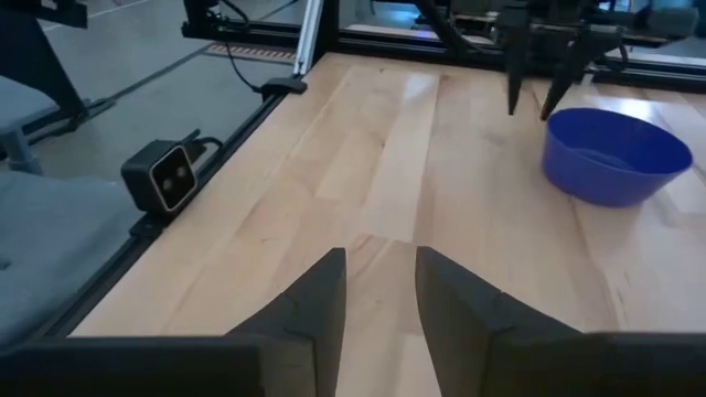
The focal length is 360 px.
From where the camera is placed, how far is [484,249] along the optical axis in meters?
0.28

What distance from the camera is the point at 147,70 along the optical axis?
100.21 inches

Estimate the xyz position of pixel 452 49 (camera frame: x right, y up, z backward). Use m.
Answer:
(0.163, 0.244, -0.571)

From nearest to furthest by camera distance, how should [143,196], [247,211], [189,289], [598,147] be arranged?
[189,289], [143,196], [247,211], [598,147]

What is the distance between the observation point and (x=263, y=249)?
0.900 feet

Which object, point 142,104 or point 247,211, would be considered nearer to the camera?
point 247,211

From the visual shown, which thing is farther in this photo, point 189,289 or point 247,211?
point 247,211

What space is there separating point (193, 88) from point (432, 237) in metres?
2.44

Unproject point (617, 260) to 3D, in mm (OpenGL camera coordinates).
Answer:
(205, -45, -274)

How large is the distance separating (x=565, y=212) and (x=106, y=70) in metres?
3.09

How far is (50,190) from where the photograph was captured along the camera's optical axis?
0.57 meters

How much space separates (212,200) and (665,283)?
0.36 meters

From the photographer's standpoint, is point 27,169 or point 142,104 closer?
point 27,169

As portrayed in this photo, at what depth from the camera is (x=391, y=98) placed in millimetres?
482

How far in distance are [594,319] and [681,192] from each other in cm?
20.8

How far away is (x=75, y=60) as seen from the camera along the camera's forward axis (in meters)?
2.65

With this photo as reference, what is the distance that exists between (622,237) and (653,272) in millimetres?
36

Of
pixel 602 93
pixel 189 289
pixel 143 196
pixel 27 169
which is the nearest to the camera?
pixel 189 289

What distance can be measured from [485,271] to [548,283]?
1.73 inches

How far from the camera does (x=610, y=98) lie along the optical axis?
1.642ft

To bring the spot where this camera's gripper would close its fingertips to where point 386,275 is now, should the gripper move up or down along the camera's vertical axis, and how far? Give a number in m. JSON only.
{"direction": "down", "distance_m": 0.034}

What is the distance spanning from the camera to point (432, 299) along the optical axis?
3.51 inches

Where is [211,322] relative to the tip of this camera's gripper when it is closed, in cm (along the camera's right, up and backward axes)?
(-9.9, -5.8, -11.8)

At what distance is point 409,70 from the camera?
56.4cm

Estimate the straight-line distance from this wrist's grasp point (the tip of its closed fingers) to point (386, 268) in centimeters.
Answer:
15.8

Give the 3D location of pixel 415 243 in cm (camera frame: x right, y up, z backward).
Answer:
(5.1, -3.3, -28.4)

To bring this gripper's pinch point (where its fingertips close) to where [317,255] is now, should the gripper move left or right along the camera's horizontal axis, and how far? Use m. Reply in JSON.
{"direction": "left", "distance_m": 0.036}
